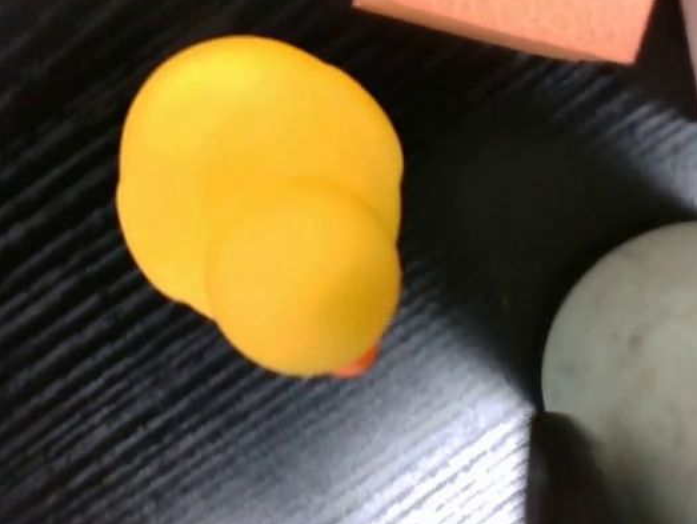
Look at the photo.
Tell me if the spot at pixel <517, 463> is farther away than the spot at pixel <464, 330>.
no
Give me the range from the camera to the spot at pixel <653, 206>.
I'd estimate 16.9 cm.
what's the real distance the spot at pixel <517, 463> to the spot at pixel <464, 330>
It's about 7.5 cm.
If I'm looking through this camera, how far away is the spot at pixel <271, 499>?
Estimated at 17.0 cm.
